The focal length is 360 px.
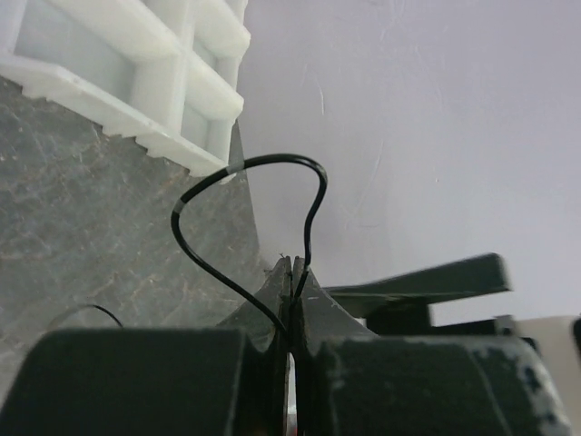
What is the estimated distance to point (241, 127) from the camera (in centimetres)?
75.9

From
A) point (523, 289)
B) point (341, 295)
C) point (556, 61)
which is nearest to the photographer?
point (341, 295)

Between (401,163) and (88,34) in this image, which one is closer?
(88,34)

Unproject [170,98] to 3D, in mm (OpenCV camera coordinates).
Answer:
(-154, -147, 432)

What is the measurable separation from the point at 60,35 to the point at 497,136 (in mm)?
636

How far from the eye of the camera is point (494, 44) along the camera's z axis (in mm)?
561

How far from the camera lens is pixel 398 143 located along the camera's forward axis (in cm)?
65.8

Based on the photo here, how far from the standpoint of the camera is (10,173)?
33.7 cm

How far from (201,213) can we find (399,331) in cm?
43.9

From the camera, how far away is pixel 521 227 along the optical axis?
0.625 meters

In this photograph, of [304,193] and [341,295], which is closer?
[341,295]

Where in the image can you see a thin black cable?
(205, 183)

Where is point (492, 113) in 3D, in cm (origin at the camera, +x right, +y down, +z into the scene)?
(32.8, -17.7, 58.9)

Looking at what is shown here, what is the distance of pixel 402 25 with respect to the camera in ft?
1.967

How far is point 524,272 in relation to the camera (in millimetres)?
647

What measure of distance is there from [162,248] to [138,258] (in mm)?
46

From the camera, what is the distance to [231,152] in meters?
0.690

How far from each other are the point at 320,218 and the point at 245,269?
0.189 metres
